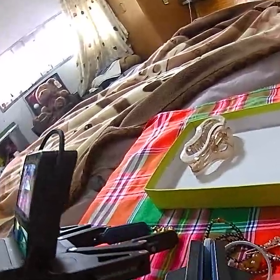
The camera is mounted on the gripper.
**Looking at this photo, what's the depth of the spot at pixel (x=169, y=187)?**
32.6 centimeters

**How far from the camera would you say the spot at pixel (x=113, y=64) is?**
257.1 centimeters

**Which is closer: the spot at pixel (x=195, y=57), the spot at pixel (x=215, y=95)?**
The spot at pixel (x=215, y=95)

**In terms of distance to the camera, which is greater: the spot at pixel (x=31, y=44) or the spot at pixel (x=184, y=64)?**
The spot at pixel (x=31, y=44)

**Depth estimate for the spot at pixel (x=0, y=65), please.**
243.1 centimeters

